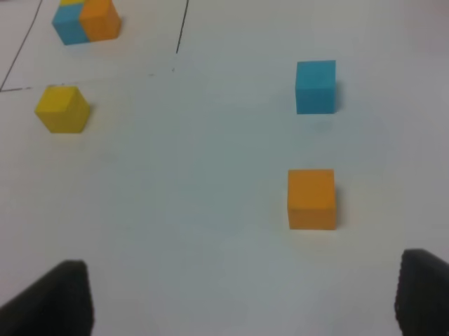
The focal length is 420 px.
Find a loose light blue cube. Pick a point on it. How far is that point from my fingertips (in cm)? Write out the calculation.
Where the fingertips would meet: pixel (239, 278), depth ≈ 12.0 cm
Loose light blue cube: pixel (316, 86), depth ≈ 43.4 cm
Ahead = object depth − fingertip depth = 43.4 − 12.0 = 31.4 cm
Right of the fingertips ≈ 9.1 cm
Down from the fingertips ≈ -11.7 cm
Distance = √(ahead² + right² + down²) = √(31.4² + 9.1² + (-11.7)²) = 34.7 cm
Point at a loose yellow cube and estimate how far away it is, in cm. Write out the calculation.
Pixel: (62, 108)
Opposite edges: (62, 86), (62, 133)
Size in the image = 133 − 86 = 47 px
Physical size ≈ 5.5 cm
Distance = focal length × physical size / size in the image = 420 × 5.5 / 47 = 49.1 cm
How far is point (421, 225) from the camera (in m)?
0.368
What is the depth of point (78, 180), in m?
0.465
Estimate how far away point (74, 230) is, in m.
0.426
